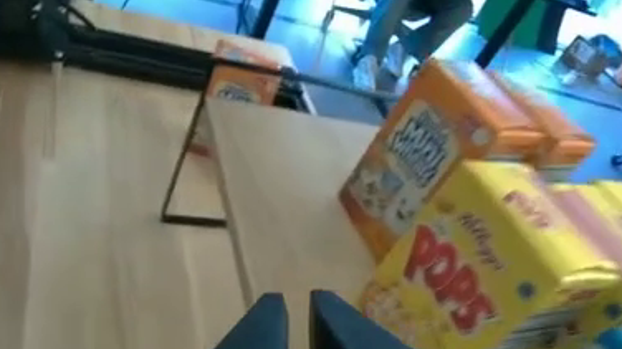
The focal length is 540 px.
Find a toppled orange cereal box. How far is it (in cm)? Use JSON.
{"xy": [454, 119], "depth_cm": 30.3}
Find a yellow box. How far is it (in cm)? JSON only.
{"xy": [492, 273], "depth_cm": 23.0}
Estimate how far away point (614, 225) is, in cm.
24.5
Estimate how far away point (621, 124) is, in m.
4.037
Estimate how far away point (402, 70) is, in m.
3.213
